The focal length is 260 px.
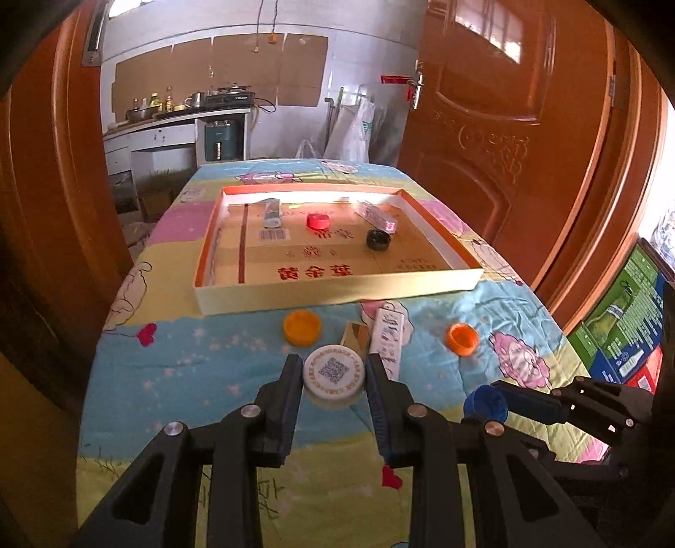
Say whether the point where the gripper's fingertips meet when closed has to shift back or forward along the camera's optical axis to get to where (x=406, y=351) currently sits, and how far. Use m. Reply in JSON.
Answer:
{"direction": "forward", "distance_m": 0.079}

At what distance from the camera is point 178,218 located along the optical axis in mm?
323

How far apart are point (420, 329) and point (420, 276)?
0.050m

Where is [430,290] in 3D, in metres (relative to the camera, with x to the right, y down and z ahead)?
(0.100, -0.005, 0.260)

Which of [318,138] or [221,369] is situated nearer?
[221,369]

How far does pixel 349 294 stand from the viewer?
0.234m

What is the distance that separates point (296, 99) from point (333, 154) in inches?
29.09

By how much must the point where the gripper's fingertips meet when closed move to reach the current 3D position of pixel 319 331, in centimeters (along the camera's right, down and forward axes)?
(-1.3, -0.5, 7.3)

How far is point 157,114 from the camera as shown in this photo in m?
1.034

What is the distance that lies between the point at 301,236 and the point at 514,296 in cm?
29.5

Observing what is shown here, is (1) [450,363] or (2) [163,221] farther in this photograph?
(2) [163,221]

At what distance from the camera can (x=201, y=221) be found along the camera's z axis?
322 millimetres

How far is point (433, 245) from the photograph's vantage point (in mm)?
343

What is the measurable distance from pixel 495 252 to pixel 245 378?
0.417 metres

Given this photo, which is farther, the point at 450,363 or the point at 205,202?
the point at 205,202

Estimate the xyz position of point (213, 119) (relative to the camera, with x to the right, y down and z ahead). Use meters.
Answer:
(-0.783, -1.127, 1.240)

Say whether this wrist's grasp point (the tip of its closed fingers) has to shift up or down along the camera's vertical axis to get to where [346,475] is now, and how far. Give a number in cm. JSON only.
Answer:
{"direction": "down", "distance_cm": 7.8}

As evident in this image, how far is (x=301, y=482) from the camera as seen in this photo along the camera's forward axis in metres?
0.126

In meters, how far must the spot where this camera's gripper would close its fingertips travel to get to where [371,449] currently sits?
0.073

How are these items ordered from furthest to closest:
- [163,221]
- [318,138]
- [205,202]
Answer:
[318,138] → [205,202] → [163,221]

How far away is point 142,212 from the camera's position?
1416mm

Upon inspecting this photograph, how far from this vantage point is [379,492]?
0.125 meters

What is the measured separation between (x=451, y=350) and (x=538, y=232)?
0.528 meters

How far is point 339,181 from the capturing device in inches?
19.11

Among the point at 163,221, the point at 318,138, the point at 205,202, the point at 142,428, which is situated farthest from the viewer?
the point at 318,138

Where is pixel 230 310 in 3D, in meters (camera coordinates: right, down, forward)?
(-0.091, 0.014, 0.211)

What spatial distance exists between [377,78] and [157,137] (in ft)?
5.734
